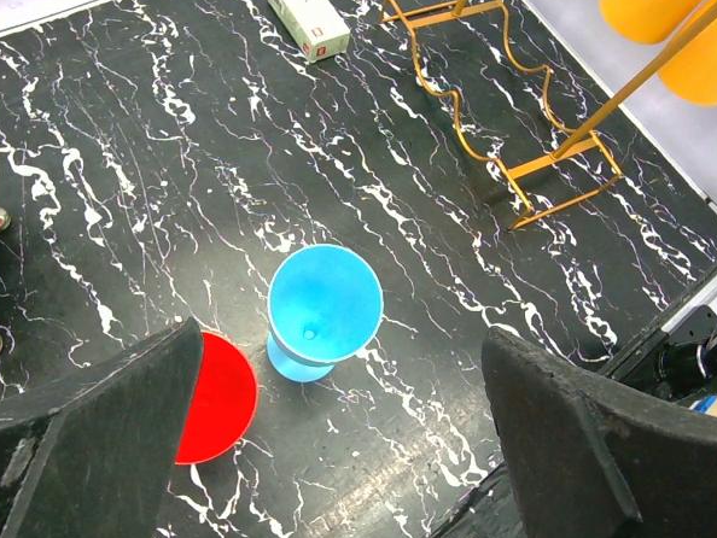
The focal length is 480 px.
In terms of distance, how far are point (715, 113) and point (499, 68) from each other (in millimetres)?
289

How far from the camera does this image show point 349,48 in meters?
0.621

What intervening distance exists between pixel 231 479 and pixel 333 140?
384mm

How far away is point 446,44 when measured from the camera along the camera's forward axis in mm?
659

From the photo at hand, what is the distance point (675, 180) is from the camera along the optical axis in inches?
26.09

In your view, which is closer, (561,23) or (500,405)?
(500,405)

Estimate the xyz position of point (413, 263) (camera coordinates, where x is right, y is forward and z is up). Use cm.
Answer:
(6.1, 53.5, 0.6)

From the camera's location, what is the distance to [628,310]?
1.886ft

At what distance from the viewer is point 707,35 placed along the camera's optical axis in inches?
16.32

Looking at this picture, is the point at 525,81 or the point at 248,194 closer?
the point at 248,194

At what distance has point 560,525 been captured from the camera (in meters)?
0.095

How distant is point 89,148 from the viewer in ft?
1.644

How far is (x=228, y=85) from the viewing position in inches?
22.23

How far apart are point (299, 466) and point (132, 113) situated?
421 mm

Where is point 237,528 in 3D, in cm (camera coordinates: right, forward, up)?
(-10.8, 41.1, -23.1)

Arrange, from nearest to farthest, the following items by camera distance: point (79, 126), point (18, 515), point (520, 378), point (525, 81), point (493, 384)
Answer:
1. point (18, 515)
2. point (520, 378)
3. point (493, 384)
4. point (79, 126)
5. point (525, 81)

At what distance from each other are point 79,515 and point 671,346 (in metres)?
0.628

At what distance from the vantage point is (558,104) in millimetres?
665

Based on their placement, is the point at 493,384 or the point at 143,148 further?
the point at 143,148

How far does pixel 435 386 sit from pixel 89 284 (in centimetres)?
36.2

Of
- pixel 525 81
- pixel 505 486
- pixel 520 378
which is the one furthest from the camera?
pixel 525 81

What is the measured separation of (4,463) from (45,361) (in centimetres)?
43.7

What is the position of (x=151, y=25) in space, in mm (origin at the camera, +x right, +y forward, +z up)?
(-254, 571, 298)
